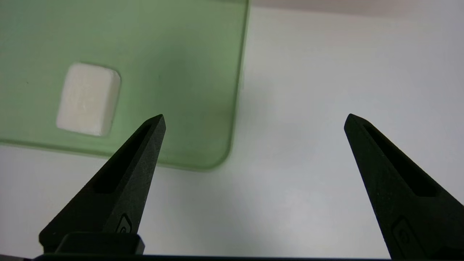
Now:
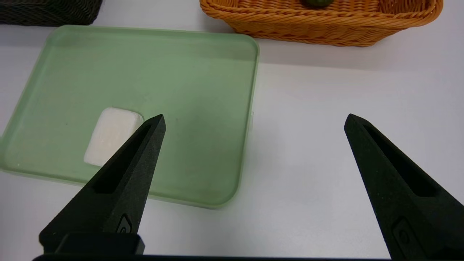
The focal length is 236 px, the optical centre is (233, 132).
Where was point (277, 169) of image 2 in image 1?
[269, 130]
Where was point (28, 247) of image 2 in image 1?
[12, 215]
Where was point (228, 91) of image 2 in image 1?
[215, 43]
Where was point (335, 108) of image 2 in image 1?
[332, 64]
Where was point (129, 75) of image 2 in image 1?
[96, 22]
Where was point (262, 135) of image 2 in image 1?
[253, 94]
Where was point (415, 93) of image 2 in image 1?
[417, 47]
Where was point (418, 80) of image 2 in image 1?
[422, 32]
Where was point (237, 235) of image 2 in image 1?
[228, 196]
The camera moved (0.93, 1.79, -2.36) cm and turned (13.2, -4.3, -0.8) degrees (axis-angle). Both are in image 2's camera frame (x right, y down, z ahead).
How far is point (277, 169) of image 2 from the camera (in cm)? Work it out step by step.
Same point in image 1: (269, 130)
Lens distortion: small
With the camera's turn undone = (269, 130) rotated by (-13.2, 4.3, 0.8) degrees = (288, 186)
Parallax in y = 186 - 169 = 17 px
Pixels from centre = 186 - 132 = 54 px
Depth = (focal length * move down - pixels from centre * move ahead) / parallax = (236 * 1.79 - 54 * (-2.36)) / 17 = (422.44 - (-127.44)) / 17 = 549.88 / 17 = 32.3 cm
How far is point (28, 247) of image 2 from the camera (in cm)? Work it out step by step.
Same point in image 1: (12, 215)
Lens distortion: small
With the camera's turn undone = (12, 215) rotated by (-13.2, 4.3, 0.8) degrees = (20, 271)
Parallax in y = 271 - 247 = 24 px
Pixels from centre = 271 - 132 = 139 px
Depth = (focal length * move down - pixels from centre * move ahead) / parallax = (236 * 1.79 - 139 * (-2.36)) / 24 = (422.44 - (-328.04)) / 24 = 750.48 / 24 = 31.3 cm
